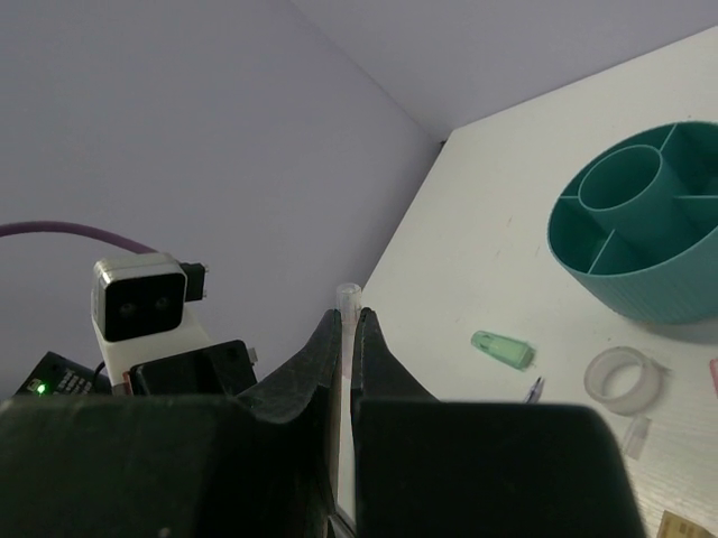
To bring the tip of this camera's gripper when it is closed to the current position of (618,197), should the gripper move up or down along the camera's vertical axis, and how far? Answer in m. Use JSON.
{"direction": "up", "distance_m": 0.075}

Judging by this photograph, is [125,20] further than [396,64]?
No

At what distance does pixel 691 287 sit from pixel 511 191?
366 mm

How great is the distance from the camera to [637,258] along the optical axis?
1.146 feet

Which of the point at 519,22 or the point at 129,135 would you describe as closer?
the point at 519,22

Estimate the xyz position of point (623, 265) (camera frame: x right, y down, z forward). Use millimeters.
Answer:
(201, -1, 345)

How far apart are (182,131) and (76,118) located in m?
0.150

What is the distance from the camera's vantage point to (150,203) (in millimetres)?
711

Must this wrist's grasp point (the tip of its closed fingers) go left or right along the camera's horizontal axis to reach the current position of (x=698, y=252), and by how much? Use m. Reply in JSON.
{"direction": "right", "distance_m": 0.219}

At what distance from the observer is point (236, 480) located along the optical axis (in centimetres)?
4.1

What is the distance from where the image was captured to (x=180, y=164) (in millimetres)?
733

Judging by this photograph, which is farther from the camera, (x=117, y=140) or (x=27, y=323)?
(x=117, y=140)

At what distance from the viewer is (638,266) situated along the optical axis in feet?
1.153

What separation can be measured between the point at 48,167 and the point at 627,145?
2.447 ft

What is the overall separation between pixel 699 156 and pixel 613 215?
0.100 metres

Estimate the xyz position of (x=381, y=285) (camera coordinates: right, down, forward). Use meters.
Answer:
(0.024, 0.035, 0.791)

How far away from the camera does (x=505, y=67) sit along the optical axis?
0.717m

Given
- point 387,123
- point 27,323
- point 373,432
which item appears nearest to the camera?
point 373,432

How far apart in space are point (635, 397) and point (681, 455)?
48mm

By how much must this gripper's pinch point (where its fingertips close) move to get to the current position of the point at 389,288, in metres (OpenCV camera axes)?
(0.042, 0.020, 0.611)

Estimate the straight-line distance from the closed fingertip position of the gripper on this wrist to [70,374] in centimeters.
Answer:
22.2

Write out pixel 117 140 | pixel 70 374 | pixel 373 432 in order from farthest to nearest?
1. pixel 117 140
2. pixel 70 374
3. pixel 373 432

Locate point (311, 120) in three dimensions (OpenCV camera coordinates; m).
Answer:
(-0.111, -0.281, 0.851)

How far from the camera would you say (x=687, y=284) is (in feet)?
0.982

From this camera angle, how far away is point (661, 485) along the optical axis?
11.87 inches

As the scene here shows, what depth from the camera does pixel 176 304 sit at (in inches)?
9.75

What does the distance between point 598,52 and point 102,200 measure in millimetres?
765
